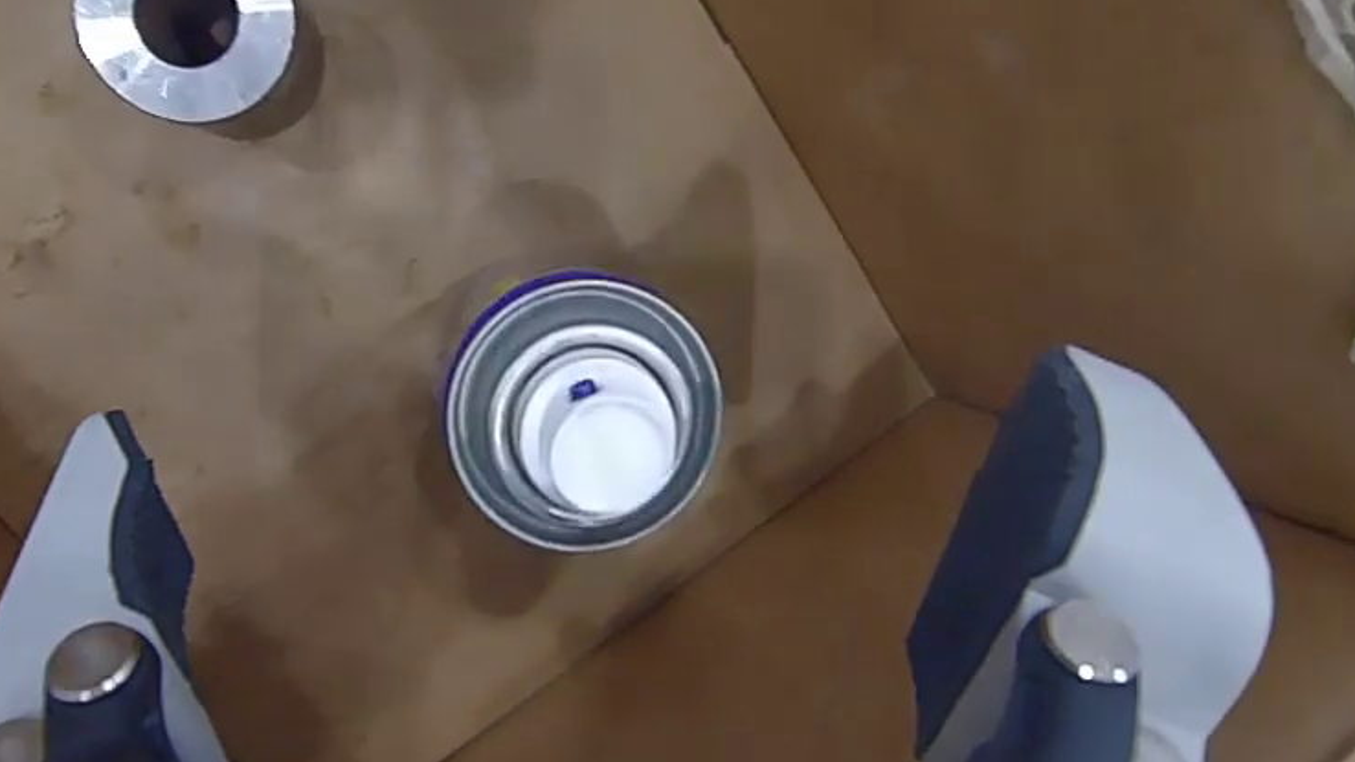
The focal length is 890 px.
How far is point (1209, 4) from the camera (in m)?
0.107
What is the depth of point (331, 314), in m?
0.220
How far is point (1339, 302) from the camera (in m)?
0.116
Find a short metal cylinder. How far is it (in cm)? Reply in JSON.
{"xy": [188, 19], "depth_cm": 17.4}
